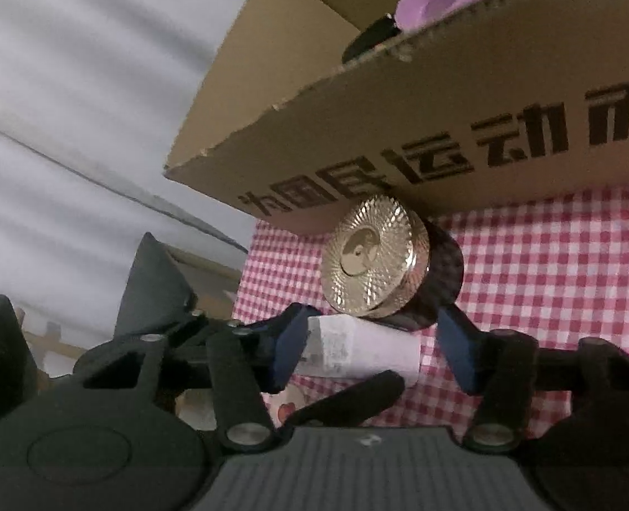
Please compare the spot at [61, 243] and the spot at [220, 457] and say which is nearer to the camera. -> the spot at [220, 457]
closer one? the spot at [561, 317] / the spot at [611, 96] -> the spot at [611, 96]
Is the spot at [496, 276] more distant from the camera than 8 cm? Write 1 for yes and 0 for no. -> 1
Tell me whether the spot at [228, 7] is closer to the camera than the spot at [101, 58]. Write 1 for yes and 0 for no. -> 0
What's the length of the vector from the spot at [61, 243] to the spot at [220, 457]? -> about 116.5 cm
